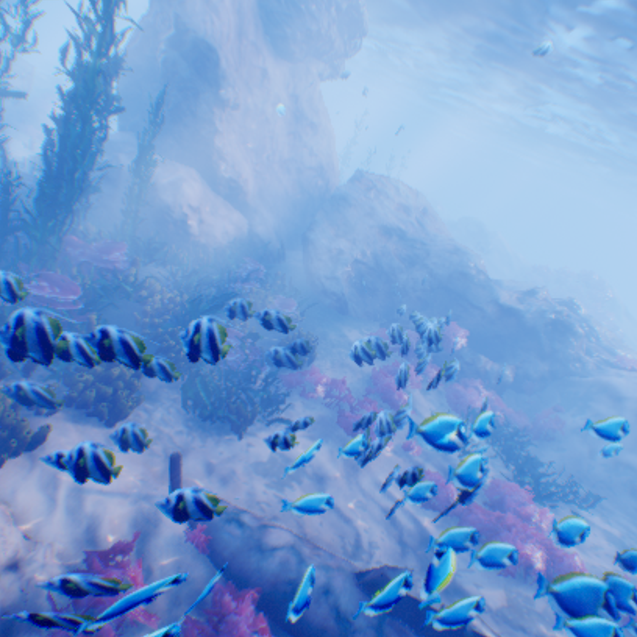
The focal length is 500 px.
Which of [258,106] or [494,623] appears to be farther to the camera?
[258,106]

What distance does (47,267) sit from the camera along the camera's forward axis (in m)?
11.8

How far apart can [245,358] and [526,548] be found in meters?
7.97

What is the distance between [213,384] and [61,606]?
573 centimetres

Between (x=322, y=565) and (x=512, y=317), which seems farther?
(x=512, y=317)

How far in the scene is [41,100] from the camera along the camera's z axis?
34400 mm

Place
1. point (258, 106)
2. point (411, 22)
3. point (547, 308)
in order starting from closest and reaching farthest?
point (547, 308)
point (258, 106)
point (411, 22)

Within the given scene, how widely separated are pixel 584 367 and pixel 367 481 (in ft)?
39.3

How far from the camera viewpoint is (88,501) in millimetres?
7855

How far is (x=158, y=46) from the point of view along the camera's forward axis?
57.0 ft

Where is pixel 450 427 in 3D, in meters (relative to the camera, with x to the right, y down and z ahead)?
(1.60, 1.30, 5.80)

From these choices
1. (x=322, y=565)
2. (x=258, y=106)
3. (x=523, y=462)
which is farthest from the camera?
(x=258, y=106)

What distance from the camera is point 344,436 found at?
12.3m

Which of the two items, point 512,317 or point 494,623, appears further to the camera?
point 512,317

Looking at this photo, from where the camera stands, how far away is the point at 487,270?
119 ft

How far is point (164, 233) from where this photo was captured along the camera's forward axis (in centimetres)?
1713

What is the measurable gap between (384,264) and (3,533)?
14695 millimetres

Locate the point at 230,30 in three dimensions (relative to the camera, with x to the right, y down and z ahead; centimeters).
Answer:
(-282, -960, 1721)

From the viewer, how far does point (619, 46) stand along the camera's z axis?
1610cm

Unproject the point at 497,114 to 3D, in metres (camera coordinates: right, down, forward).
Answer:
(14.76, -16.62, 39.55)

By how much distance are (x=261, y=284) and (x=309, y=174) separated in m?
7.30

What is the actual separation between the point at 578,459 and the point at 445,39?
21.5m

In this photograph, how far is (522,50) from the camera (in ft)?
69.8
